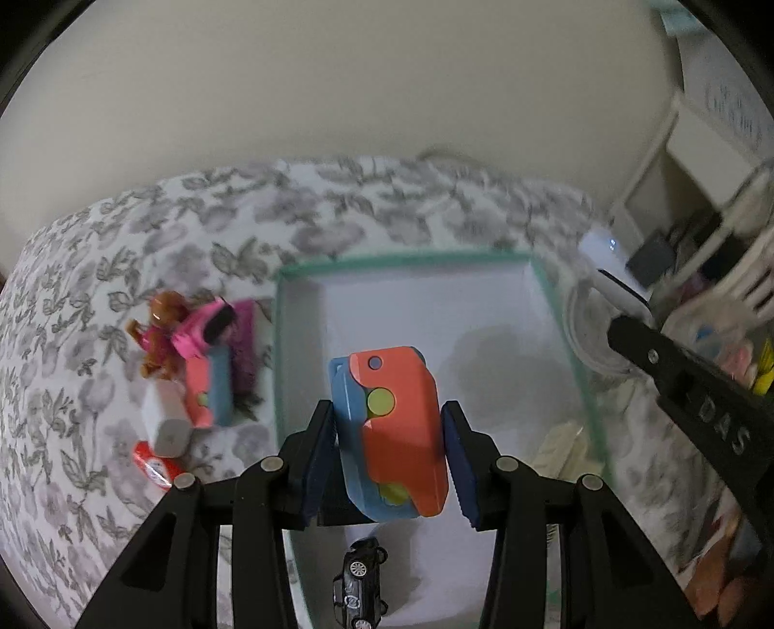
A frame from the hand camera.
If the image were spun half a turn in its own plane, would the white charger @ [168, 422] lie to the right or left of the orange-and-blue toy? right
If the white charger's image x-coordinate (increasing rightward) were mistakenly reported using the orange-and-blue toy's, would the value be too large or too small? too large
